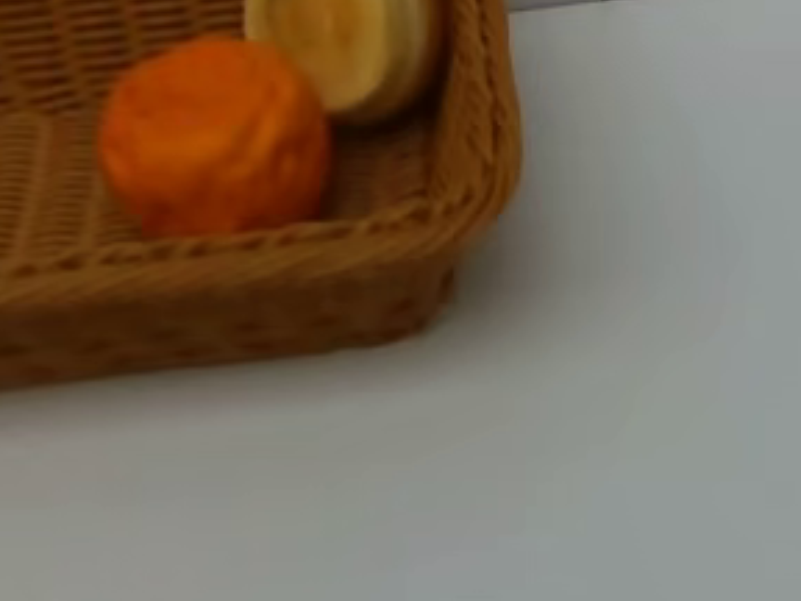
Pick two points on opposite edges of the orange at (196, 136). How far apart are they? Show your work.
True size ≈ 7.3 cm
Edge pixels: (97, 144), (328, 126)
Apparent size = √((328 − 97)² + (144 − 126)²) = 232 px
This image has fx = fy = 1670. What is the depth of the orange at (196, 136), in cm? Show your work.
Depth = focal length × true size / apparent size = 1670 × 7.3 / 232 = 52.5 cm
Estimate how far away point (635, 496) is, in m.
0.494
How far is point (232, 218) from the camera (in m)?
0.533
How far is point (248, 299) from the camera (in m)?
0.506
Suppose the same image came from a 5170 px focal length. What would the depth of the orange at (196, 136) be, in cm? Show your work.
Depth = focal length × true size / apparent size = 5170 × 7.3 / 232 = 162.7 cm
